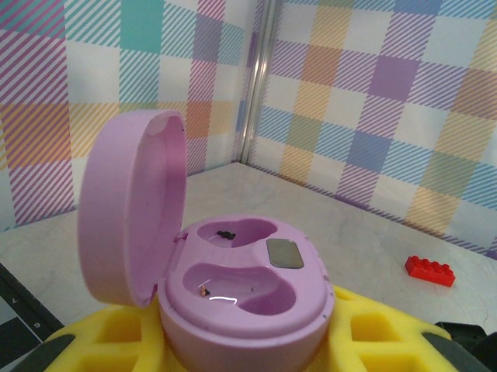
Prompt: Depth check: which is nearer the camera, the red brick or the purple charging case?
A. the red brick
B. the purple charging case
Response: B

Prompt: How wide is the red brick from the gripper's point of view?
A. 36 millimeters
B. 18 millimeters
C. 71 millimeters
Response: A

